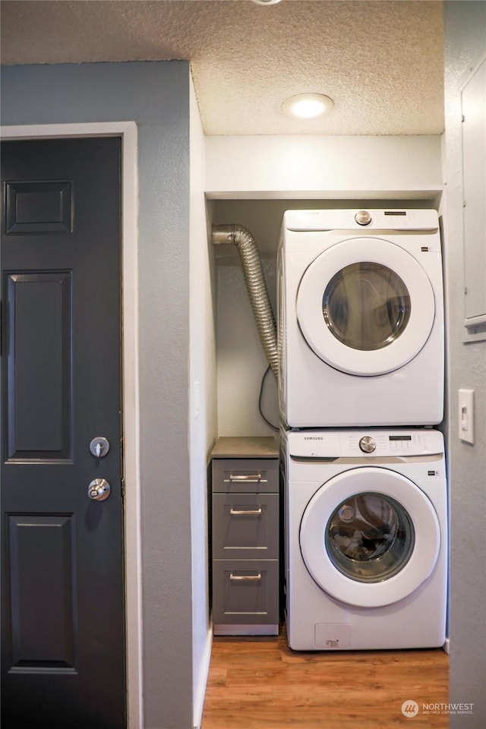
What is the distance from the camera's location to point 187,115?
1615 millimetres

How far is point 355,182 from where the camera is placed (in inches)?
87.1

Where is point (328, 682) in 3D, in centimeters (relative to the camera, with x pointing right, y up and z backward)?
(35, -131, -188)

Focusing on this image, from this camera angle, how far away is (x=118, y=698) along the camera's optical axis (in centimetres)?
157

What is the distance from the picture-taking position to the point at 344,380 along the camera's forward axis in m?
2.03

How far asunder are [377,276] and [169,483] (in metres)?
1.27

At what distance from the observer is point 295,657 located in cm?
204

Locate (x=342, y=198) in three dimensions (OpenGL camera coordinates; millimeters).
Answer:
(504, 837, -2299)

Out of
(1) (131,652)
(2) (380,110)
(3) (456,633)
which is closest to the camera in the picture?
(3) (456,633)

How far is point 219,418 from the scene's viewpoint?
9.10ft

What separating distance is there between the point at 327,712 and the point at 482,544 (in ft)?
3.79

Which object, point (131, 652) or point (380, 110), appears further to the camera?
point (380, 110)

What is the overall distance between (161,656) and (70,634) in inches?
13.0

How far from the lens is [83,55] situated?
1.59 metres

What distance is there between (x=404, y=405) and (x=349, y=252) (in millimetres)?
722

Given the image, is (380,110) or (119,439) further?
(380,110)

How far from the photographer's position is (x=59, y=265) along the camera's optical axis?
161cm

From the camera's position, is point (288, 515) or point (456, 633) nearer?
point (456, 633)

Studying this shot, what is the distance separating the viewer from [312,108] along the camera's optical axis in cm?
195

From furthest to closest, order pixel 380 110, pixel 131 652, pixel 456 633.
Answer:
pixel 380 110, pixel 131 652, pixel 456 633

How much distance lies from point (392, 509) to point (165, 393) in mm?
1205

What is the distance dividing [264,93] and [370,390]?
1.32 meters

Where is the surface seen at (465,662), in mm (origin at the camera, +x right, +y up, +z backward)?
(529, -710, -1086)
